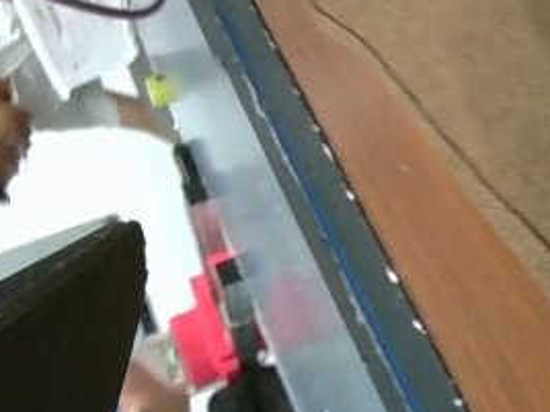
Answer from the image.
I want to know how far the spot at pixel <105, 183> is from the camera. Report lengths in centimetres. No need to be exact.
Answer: The spot at pixel <105, 183> sits 245 cm from the camera.
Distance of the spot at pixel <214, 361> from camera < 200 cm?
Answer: Yep
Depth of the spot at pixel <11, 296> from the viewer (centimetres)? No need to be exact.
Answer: The estimated depth of the spot at pixel <11, 296> from the camera is 11 cm.
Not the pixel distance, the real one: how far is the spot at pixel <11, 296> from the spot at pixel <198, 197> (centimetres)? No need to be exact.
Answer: The straight-line distance between the spot at pixel <11, 296> and the spot at pixel <198, 197> is 85 cm.
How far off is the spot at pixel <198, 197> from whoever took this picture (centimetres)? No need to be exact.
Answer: The photo places the spot at pixel <198, 197> at a depth of 95 cm.
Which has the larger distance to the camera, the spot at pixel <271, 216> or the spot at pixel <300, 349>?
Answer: Of the spot at pixel <271, 216> and the spot at pixel <300, 349>, the one with the larger depth is the spot at pixel <300, 349>.
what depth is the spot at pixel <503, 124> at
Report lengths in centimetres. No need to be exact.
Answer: The spot at pixel <503, 124> is at a depth of 18 cm.
